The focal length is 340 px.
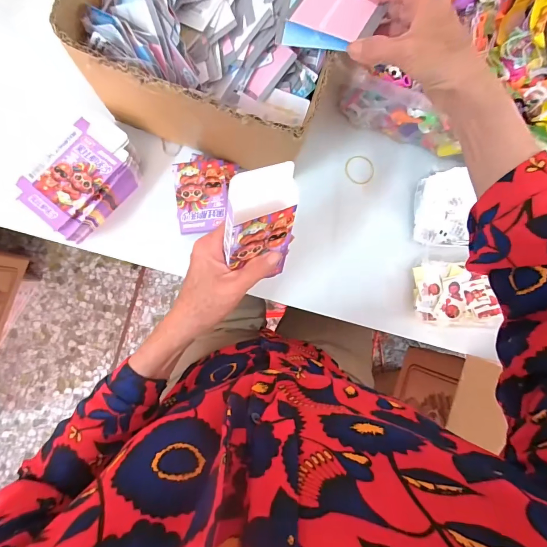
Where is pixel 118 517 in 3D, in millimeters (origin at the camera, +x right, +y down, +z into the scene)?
(-94, 148, 203)

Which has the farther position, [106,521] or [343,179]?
[343,179]

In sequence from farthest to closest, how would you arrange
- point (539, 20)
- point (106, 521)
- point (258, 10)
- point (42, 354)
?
point (42, 354)
point (539, 20)
point (258, 10)
point (106, 521)

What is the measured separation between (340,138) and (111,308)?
0.896 m

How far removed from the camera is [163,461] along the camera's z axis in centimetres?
24.0

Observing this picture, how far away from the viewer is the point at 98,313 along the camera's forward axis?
3.489ft

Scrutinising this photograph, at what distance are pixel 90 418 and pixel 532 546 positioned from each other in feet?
1.072

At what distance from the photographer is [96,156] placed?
40.6 cm

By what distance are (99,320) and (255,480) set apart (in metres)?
0.988

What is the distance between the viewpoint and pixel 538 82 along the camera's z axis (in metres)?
0.443

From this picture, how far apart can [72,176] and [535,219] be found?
475 mm

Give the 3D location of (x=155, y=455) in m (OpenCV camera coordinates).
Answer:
(-0.085, 0.131, 0.242)

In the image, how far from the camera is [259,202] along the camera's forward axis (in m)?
0.275

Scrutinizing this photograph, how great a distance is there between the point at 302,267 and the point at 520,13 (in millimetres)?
445

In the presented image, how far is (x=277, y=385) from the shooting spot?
34.5 centimetres

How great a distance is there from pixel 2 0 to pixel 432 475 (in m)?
0.731

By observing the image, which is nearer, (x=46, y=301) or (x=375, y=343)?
(x=46, y=301)

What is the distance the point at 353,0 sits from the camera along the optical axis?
0.339m

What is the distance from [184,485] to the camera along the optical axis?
23.2 centimetres

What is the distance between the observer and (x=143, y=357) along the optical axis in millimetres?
305

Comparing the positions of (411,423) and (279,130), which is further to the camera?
(279,130)

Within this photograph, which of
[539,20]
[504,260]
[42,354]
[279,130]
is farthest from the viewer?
[42,354]

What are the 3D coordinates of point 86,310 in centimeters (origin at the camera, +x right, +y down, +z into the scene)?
(-59.1, 11.6, 106.1)
